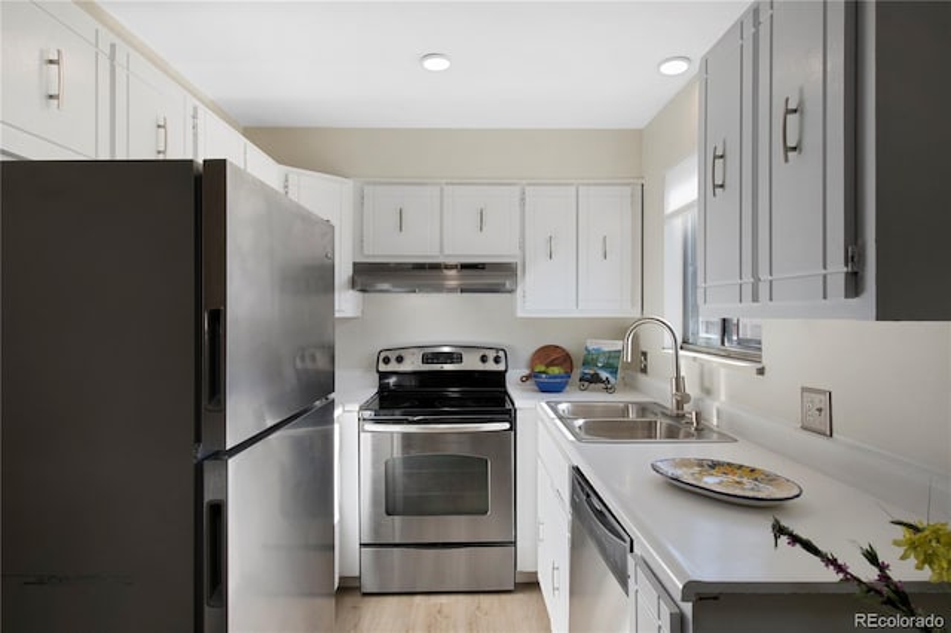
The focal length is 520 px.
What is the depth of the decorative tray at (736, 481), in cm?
122.2
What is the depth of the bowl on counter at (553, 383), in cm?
276.4
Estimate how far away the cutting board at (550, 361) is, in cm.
306.4
